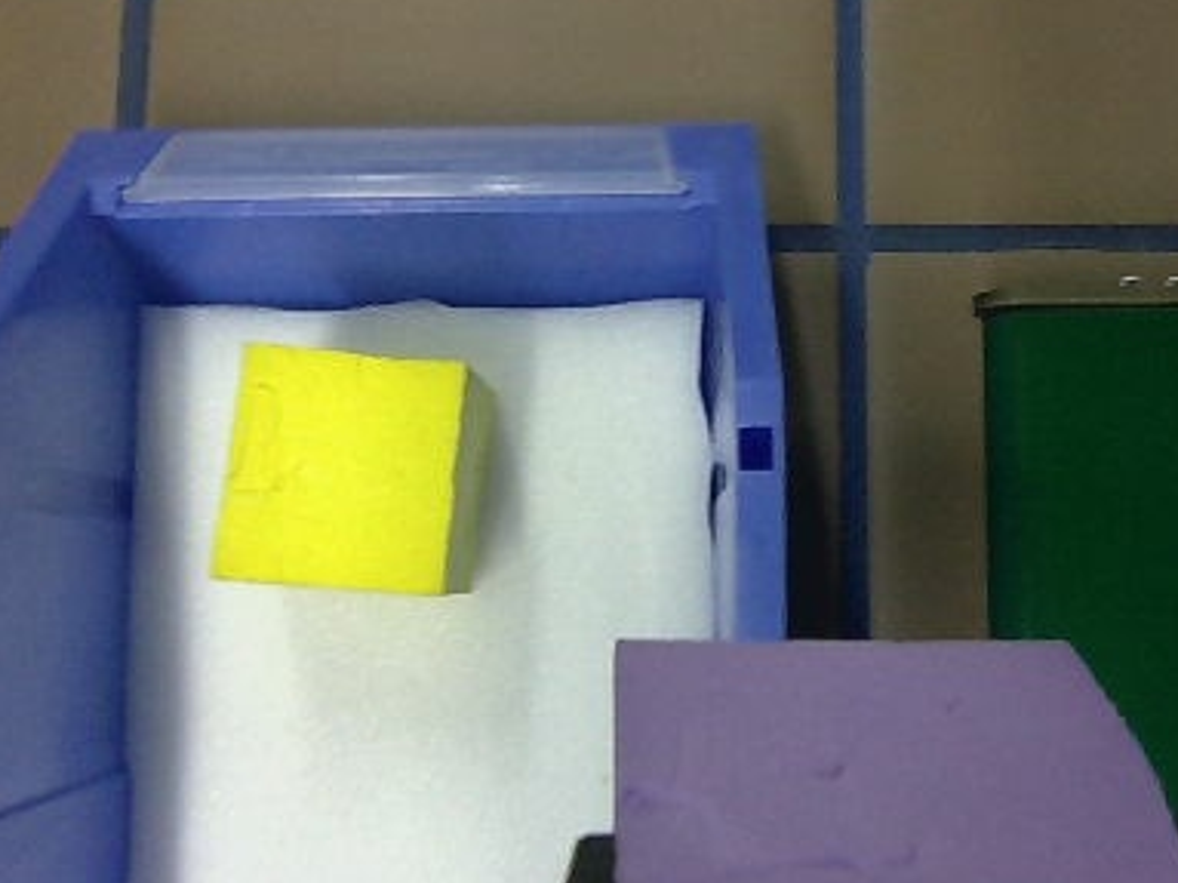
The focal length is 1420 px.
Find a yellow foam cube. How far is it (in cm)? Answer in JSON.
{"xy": [355, 450], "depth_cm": 36.4}
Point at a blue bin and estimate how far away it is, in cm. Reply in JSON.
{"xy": [7, 543], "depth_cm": 34.7}
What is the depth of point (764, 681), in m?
0.16
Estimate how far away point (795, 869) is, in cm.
13.3
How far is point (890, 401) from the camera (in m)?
0.47
